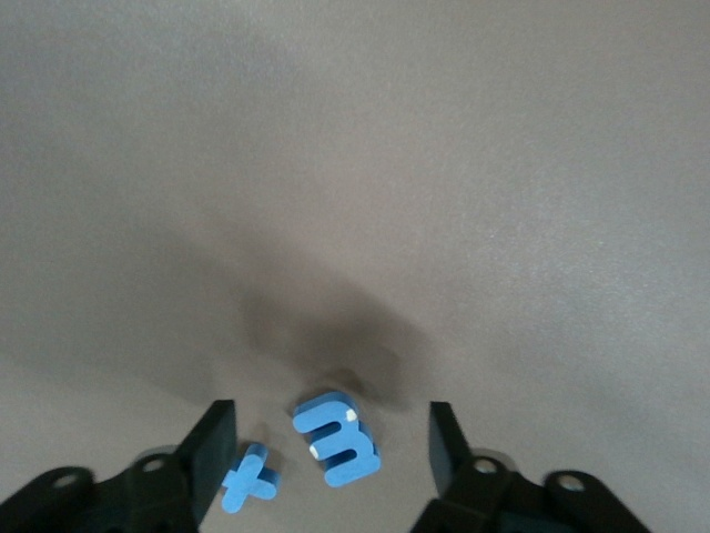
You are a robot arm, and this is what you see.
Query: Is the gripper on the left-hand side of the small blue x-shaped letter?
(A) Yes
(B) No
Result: B
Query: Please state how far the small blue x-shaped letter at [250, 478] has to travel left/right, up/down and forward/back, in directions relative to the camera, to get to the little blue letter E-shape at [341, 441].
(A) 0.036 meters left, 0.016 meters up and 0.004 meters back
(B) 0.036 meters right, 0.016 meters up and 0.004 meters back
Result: B
